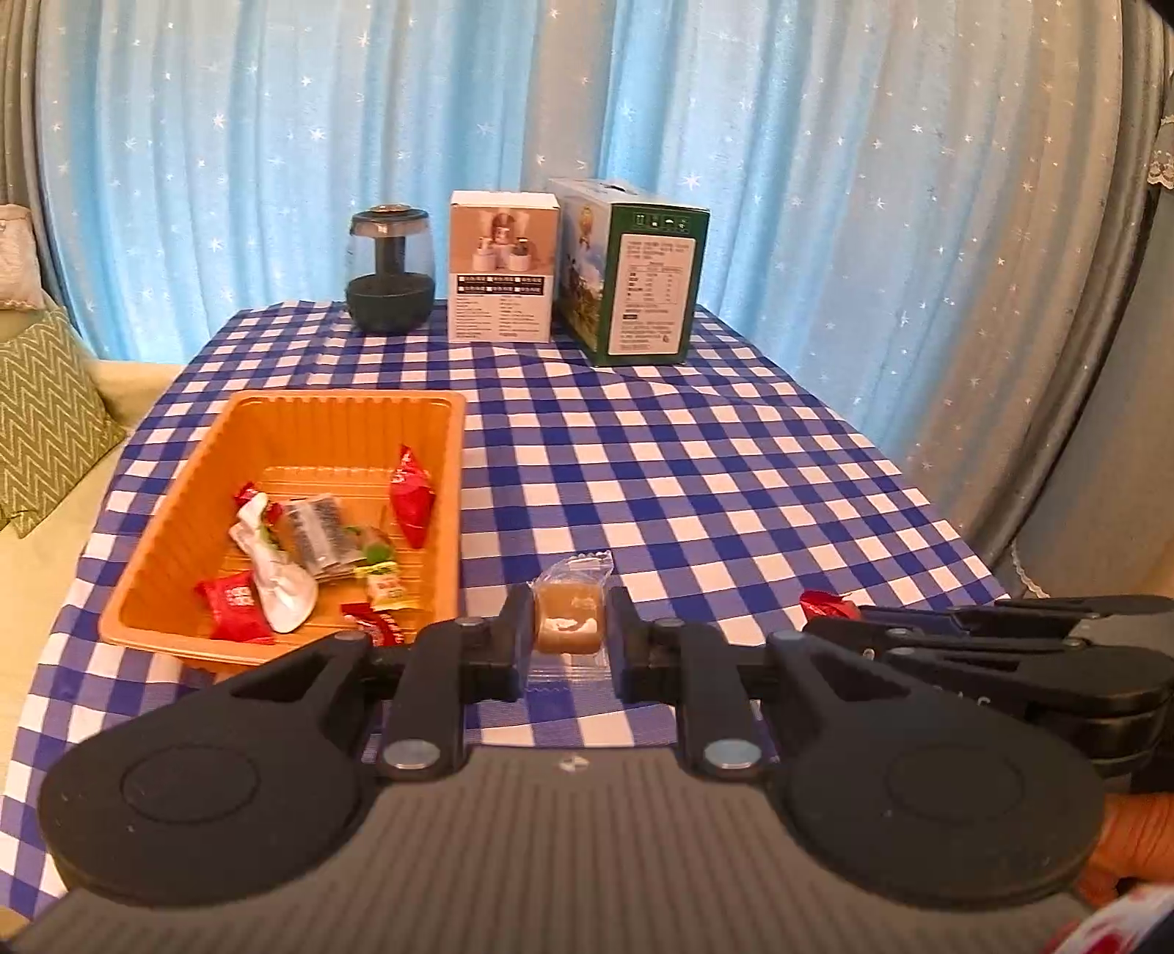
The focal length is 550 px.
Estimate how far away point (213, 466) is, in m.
0.355
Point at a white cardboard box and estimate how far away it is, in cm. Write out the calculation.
Position in the image: (503, 236)
Edge pixels: (448, 265), (554, 268)
Apparent size = sqrt((554 - 448)**2 + (268 - 265)**2) = 106 px
True size ~ 13.1 cm
Distance from the camera = focal length * true size / apparent size = 550 * 13.1 / 106 = 68.0 cm
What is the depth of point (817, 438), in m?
0.575
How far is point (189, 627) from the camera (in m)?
0.284
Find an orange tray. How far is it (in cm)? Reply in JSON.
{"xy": [291, 442], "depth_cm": 43.3}
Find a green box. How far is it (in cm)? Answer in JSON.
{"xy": [629, 256], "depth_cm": 58.5}
